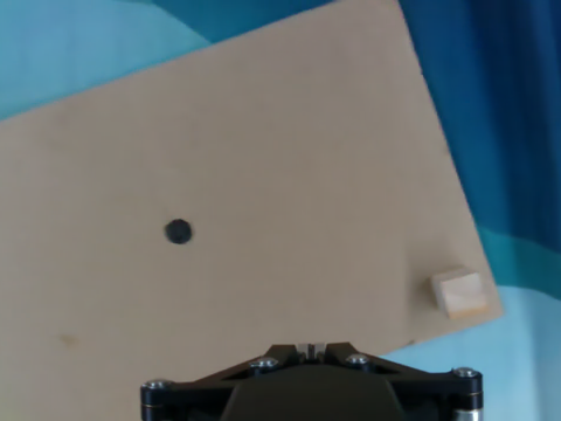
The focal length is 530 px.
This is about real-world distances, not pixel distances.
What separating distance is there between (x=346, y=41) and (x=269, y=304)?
22.6 cm

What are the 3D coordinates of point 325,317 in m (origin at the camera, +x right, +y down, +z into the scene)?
(0.037, 0.089, 0.436)

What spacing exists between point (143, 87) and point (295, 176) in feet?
0.469

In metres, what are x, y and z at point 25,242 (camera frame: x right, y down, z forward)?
(-0.206, 0.026, 0.444)

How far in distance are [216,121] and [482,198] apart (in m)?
0.230

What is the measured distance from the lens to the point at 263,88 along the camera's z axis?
43.7cm

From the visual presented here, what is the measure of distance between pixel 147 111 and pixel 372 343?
0.265 metres

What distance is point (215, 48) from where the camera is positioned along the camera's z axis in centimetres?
43.9

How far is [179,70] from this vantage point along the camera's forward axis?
0.440m

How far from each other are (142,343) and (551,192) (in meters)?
0.357

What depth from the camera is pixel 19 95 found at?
1.468ft

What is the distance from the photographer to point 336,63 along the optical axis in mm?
434

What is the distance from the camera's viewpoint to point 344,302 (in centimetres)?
43.5

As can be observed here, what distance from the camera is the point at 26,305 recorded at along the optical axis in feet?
1.455

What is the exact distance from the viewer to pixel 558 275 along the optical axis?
42.1 cm

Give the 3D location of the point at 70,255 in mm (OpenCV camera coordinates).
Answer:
(-170, 37, 443)

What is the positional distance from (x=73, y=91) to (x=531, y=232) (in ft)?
1.299

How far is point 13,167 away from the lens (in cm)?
44.5
